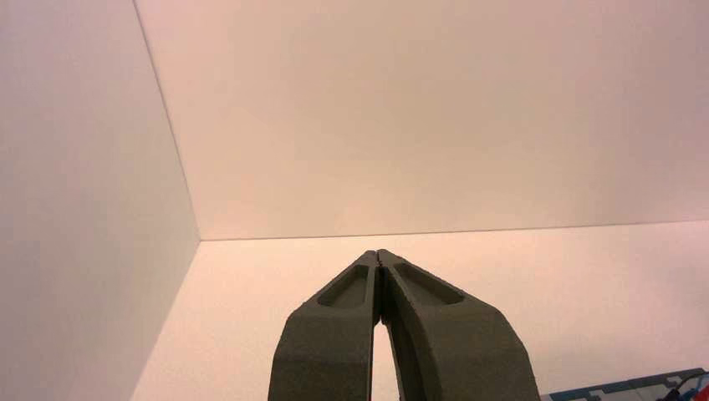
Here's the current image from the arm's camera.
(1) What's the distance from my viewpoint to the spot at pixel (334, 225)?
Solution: 73.0 centimetres.
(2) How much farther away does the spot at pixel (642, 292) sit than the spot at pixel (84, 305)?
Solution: 23.5 centimetres.
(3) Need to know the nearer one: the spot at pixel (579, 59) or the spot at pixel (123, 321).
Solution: The spot at pixel (123, 321).
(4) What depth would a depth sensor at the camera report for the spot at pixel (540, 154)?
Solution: 67.2 centimetres.
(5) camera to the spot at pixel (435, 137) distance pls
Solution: 64.2 centimetres.
